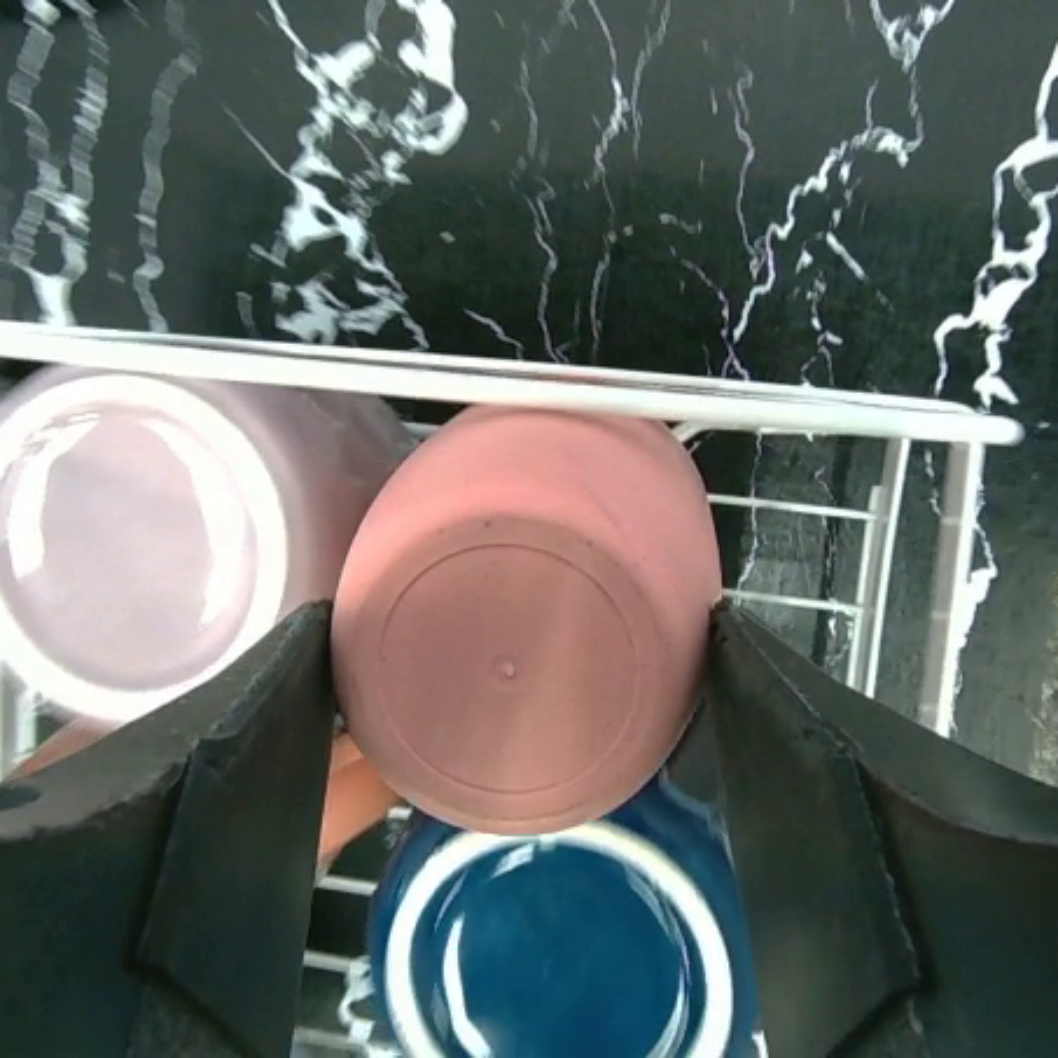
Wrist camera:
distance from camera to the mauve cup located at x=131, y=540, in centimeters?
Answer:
18.7 cm.
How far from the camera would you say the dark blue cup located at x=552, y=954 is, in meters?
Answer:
0.185 m.
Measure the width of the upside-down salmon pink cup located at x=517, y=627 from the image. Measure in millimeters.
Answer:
54 mm.
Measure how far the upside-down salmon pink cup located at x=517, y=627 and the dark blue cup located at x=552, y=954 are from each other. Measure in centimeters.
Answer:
9.4 cm.
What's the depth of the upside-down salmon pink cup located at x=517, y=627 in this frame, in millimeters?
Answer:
128 mm.
